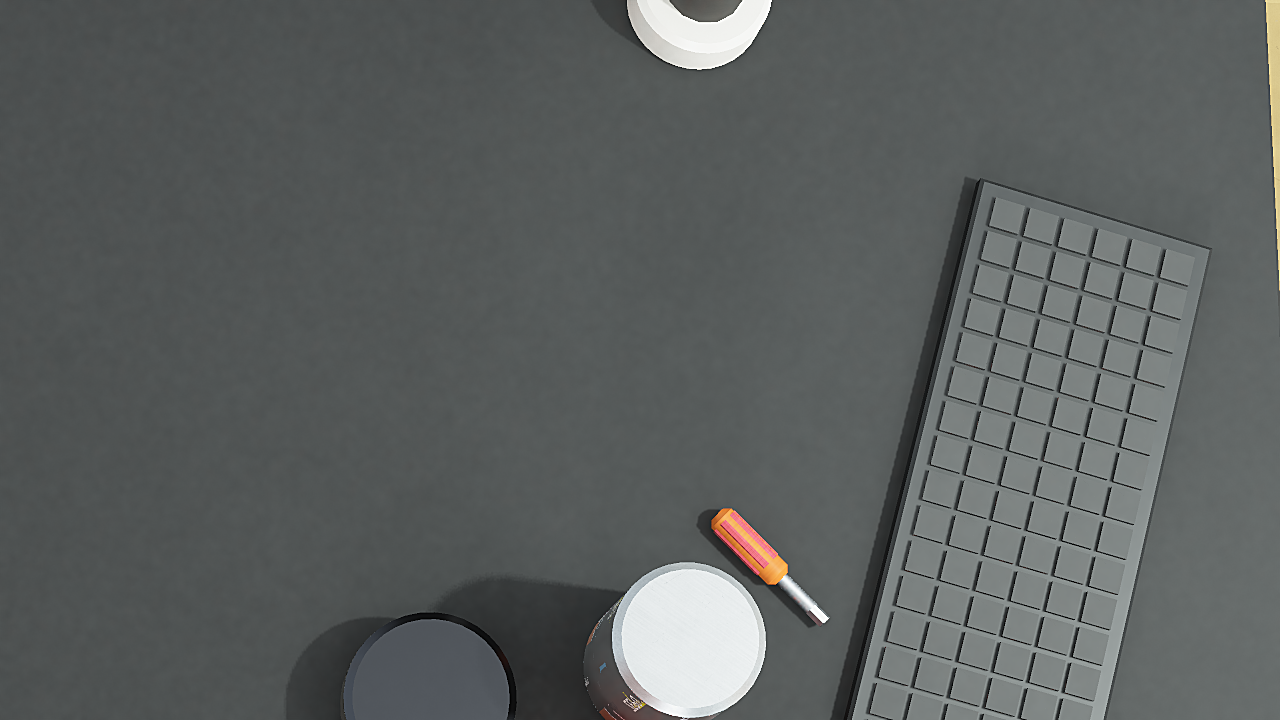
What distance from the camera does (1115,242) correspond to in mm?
1713

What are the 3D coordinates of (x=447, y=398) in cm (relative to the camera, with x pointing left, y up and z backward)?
(9.8, -2.0, -165.8)

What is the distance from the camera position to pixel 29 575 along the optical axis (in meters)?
1.61

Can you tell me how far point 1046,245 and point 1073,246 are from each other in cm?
1.4

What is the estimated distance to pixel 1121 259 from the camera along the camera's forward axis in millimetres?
1711

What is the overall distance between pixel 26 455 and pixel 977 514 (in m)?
0.48

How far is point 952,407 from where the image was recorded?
167.9 centimetres

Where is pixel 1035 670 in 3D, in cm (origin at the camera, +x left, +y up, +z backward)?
(-20.1, -15.8, -165.5)

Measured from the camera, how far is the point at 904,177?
5.648 feet

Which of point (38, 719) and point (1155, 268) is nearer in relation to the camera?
point (38, 719)

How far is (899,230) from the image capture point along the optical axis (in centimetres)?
171.4

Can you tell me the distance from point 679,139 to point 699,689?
1.060 ft

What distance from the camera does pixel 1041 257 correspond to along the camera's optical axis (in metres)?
1.71

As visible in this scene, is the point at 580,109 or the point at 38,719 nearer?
the point at 38,719

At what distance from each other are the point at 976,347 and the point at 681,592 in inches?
9.60

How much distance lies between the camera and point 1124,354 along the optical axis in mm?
1700
